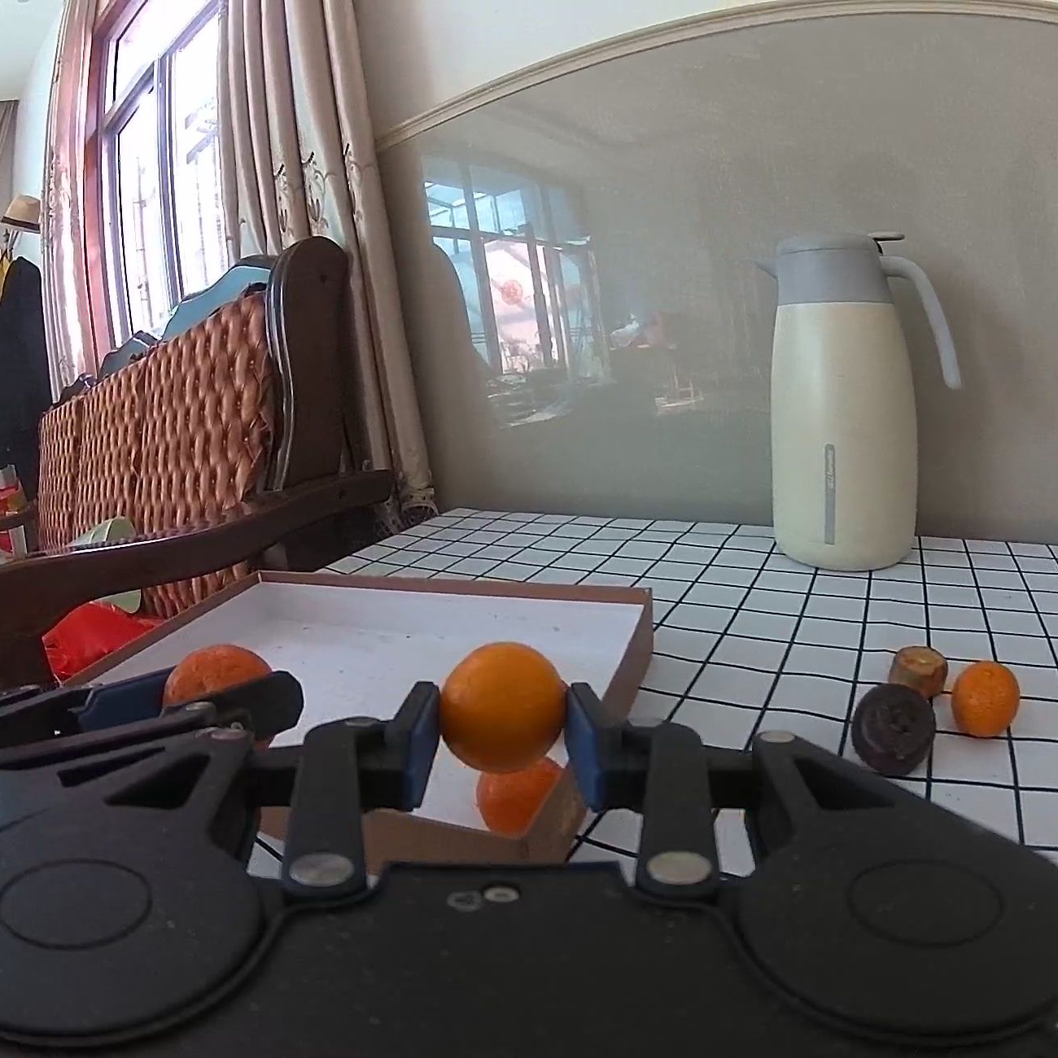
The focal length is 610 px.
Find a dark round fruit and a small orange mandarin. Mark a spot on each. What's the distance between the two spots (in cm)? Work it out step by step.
Dark round fruit: at (890, 721), depth ~ 22.7 cm
Small orange mandarin: at (501, 699), depth ~ 12.9 cm
Difference across the image ~ 18.1 cm
Depth difference = 22.7 - 12.9 = 9.8 cm
Distance = sqrt(difference across the image**2 + depth difference**2) = sqrt(18.1**2 + 9.8**2) = 20.6 cm
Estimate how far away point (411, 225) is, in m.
0.75
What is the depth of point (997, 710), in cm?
21.2
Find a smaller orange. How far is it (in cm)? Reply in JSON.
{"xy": [985, 696], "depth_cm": 21.7}
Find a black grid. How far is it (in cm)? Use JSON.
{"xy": [763, 640], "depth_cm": 36.9}
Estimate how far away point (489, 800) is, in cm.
22.5
